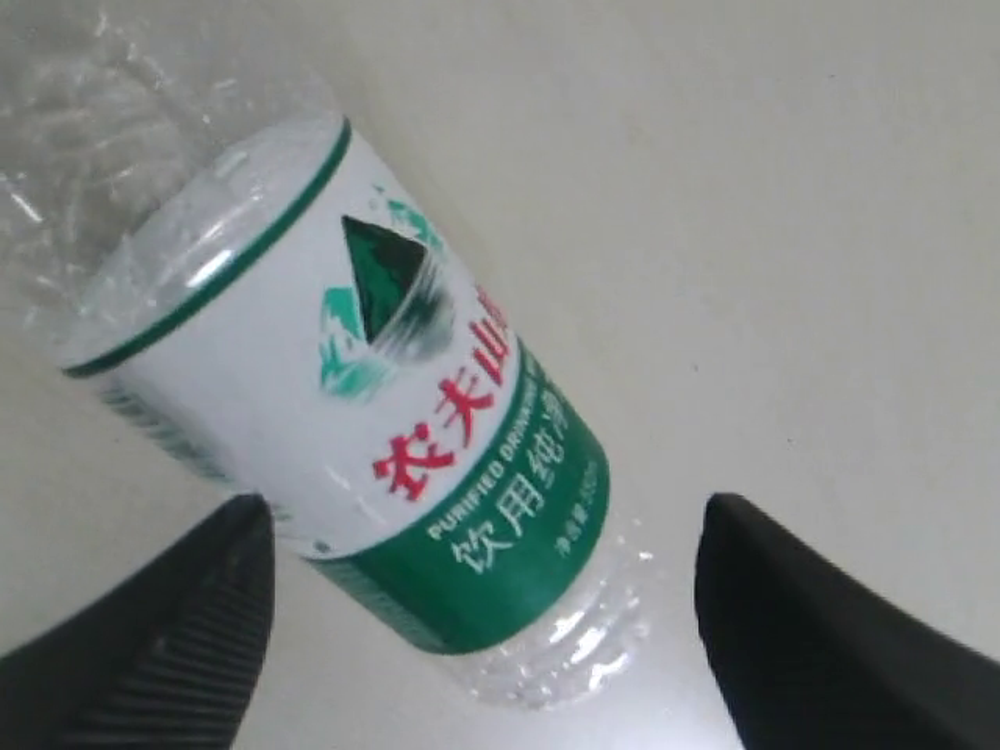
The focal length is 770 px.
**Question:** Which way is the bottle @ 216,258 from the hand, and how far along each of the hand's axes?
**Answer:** left by 3.7 cm, up by 4.6 cm and forward by 0.1 cm

